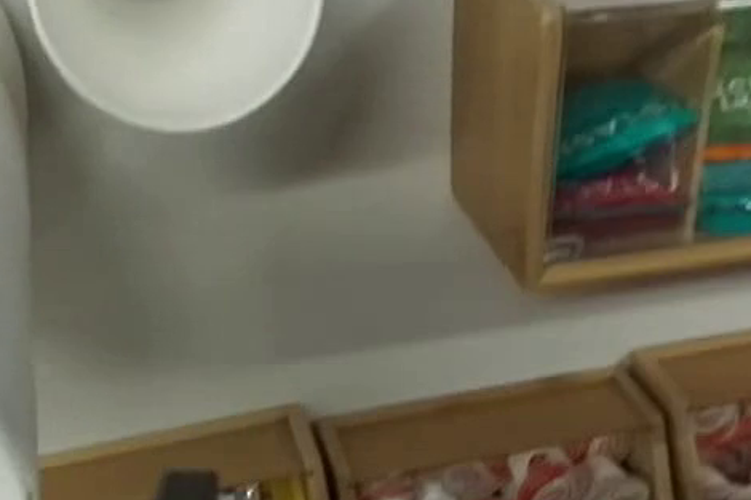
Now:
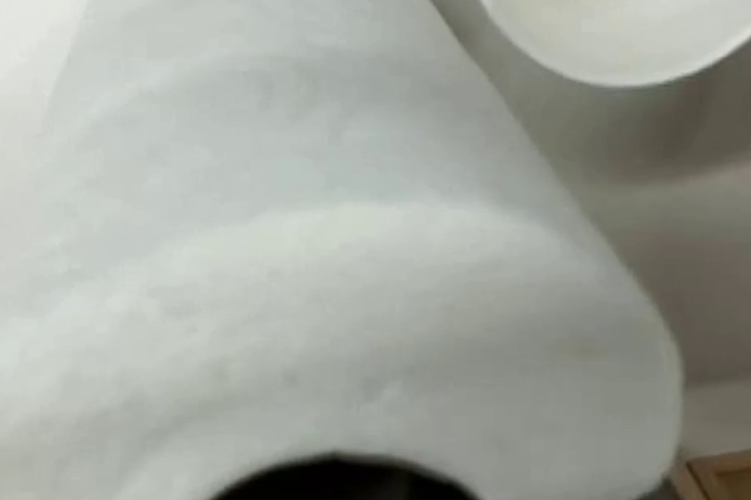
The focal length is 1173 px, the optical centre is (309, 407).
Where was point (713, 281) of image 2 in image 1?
[321, 271]
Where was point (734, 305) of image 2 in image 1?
[340, 291]
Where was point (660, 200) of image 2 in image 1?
[271, 204]
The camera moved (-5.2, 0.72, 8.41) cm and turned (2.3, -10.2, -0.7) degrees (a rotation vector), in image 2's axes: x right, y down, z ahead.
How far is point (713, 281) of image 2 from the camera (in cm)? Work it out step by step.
Match in image 1: (321, 271)
Lens distortion: small
With the camera's turn undone = (321, 271) rotated by (-2.3, 10.2, 0.7) degrees = (533, 318)
Disparity in x = 533 - 713 = -180 px
Pixels from centre = 533 - 309 = 224 px
Depth = (focal length * move right - pixels from centre * move ahead) / disparity = (1173 * (-5.2) - 224 * 8.41) / (-180) = (-6099.6 - 1883.84) / (-180) = -7983.44 / (-180) = 44.4 cm
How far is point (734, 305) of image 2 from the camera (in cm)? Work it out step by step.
Match in image 1: (340, 291)
Lens distortion: small
With the camera's turn undone = (340, 291) rotated by (-2.3, 10.2, 0.7) degrees = (553, 338)
Disparity in x = 553 - 734 = -181 px
Pixels from centre = 553 - 309 = 244 px
Depth = (focal length * move right - pixels from centre * move ahead) / disparity = (1173 * (-5.2) - 244 * 8.41) / (-181) = (-6099.6 - 2052.04) / (-181) = -8151.64 / (-181) = 45.0 cm
